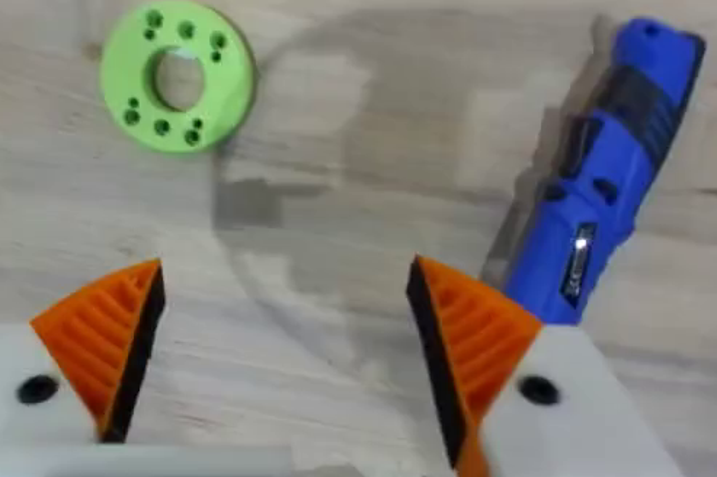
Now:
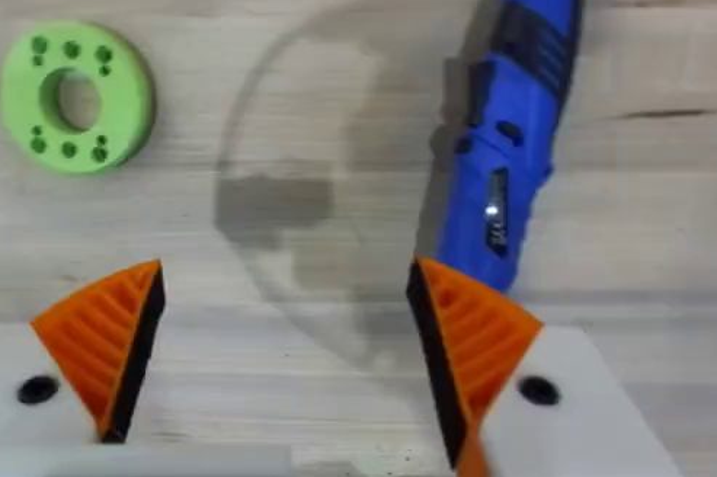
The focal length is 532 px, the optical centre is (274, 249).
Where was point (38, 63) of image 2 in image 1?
[149, 36]
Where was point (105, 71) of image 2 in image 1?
[216, 58]
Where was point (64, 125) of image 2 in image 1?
[158, 102]
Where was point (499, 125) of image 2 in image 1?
[596, 181]
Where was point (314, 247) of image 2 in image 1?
[379, 264]
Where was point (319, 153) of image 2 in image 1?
[405, 174]
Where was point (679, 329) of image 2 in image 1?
[707, 399]
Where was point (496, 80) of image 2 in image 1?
[601, 138]
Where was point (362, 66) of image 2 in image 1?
[466, 97]
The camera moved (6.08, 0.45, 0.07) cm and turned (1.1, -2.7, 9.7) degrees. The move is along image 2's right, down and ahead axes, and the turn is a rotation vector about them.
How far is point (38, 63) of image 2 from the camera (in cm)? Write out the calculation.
Same point in image 1: (149, 36)
Lens distortion: small
With the camera's turn undone = (149, 36) rotated by (-1.1, 2.7, -9.7) degrees = (143, 72)
Disparity in x = 143 - 38 = 105 px
Pixels from centre = 143 - 274 = -131 px
Depth = (focal length * move right - pixels from centre * move ahead) / disparity = (532 * 6.08 - (-131) * 0.07) / 105 = (3234.56 - (-9.17)) / 105 = 3243.73 / 105 = 30.9 cm
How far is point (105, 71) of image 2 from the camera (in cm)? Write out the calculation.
Same point in image 1: (216, 58)
Lens distortion: small
With the camera's turn undone = (216, 58) rotated by (-1.1, 2.7, -9.7) degrees = (211, 81)
Disparity in x = 211 - 105 = 106 px
Pixels from centre = 211 - 274 = -63 px
Depth = (focal length * move right - pixels from centre * move ahead) / disparity = (532 * 6.08 - (-63) * 0.07) / 106 = (3234.56 - (-4.41)) / 106 = 3238.97 / 106 = 30.6 cm
